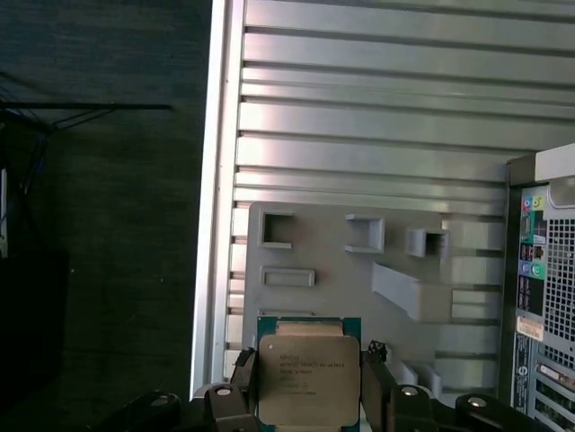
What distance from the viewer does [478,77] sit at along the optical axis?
408 millimetres

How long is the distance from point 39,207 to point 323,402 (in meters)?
1.376

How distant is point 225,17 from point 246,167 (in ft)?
0.567

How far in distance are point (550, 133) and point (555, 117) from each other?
0.066 feet

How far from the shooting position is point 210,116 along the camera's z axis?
1.307 ft

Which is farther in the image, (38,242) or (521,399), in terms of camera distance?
(38,242)

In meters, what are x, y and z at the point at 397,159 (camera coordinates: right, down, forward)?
(0.127, -0.070, 0.406)

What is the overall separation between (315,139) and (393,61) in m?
0.127

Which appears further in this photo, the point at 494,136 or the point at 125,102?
the point at 125,102

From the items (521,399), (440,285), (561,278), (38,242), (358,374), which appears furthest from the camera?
(38,242)

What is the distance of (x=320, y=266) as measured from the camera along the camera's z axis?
0.396m

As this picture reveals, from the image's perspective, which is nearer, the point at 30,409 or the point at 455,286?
the point at 455,286

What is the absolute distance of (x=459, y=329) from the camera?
40.7cm

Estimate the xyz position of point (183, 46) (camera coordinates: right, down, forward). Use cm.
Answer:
(-35.7, -60.6, 123.0)

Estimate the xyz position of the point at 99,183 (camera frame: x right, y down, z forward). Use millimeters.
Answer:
(-644, -130, 1218)

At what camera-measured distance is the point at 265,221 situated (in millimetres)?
377

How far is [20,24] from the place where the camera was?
122.8cm

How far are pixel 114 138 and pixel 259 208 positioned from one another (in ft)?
3.402

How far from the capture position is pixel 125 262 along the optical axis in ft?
3.984

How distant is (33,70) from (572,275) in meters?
1.564

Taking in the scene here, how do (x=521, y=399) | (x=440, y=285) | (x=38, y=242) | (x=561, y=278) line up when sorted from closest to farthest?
(x=440, y=285) < (x=561, y=278) < (x=521, y=399) < (x=38, y=242)

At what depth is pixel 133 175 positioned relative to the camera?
122.1 centimetres

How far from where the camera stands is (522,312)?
382 millimetres
